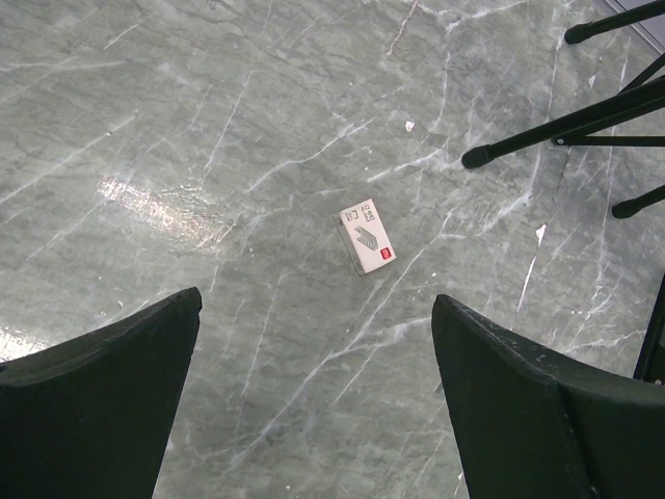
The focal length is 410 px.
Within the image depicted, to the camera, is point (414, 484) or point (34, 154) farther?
point (414, 484)

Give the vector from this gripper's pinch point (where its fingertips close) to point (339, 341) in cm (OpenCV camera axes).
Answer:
(1.2, 5.5, 18.0)

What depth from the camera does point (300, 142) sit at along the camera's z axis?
330mm

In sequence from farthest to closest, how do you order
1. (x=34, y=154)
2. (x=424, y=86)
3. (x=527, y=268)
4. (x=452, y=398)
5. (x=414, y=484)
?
1. (x=527, y=268)
2. (x=424, y=86)
3. (x=414, y=484)
4. (x=34, y=154)
5. (x=452, y=398)

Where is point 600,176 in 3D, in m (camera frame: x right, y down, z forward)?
(0.300, -0.085, 0.448)

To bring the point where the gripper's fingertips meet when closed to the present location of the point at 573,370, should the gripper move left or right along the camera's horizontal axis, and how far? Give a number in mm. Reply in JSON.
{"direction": "right", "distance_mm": 53}

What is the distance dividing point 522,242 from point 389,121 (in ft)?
0.591

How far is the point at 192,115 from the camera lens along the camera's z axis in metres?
0.302

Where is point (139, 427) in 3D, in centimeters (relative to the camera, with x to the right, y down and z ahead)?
(-4.9, 4.5, 10.4)

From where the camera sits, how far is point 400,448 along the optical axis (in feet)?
1.119

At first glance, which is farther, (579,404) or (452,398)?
(452,398)

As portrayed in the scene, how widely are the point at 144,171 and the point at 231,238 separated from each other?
0.077m

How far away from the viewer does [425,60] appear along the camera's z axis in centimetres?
37.8

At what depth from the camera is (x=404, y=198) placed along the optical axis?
359 millimetres

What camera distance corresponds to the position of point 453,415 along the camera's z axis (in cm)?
12.1

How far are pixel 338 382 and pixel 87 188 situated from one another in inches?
9.14

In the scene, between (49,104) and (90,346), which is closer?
(90,346)

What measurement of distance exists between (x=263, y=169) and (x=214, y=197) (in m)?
0.043

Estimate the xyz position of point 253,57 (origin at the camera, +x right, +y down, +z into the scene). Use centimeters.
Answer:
(-6.2, -15.4, 32.1)

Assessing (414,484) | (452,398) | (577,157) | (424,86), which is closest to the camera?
(452,398)

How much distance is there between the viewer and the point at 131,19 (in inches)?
11.49

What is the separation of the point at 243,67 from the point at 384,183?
0.148 meters

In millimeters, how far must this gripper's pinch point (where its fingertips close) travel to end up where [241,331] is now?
171

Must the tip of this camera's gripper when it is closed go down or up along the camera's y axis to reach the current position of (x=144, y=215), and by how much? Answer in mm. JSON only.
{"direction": "up", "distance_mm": 43}

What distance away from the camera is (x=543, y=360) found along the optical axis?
8.6 centimetres

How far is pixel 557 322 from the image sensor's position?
0.411m
